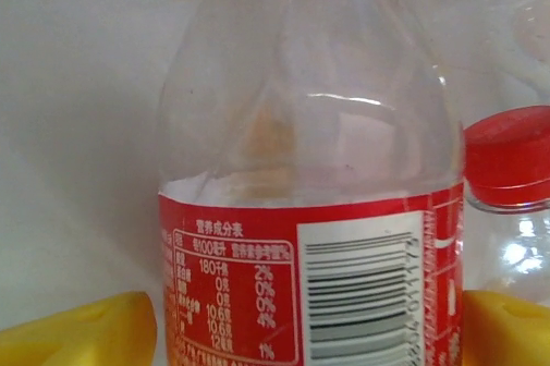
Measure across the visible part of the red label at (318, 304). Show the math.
Physical size ~ 5.1 cm
Edges: (166, 310), (461, 300)
Size in the image = sqrt((461 - 166)**2 + (310 - 300)**2) = 295 px
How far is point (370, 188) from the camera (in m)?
0.065
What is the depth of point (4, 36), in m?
0.093
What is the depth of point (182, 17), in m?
0.108
